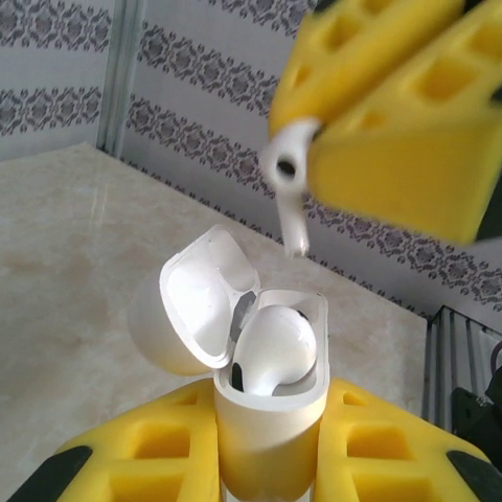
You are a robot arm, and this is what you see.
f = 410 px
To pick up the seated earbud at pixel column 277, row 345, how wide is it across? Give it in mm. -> approximately 15 mm
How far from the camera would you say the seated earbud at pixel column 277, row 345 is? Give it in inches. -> approximately 2.9 in
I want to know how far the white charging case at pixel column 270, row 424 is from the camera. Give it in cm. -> approximately 6.8 cm
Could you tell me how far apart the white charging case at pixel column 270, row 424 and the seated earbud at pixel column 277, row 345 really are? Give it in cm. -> approximately 1.3 cm
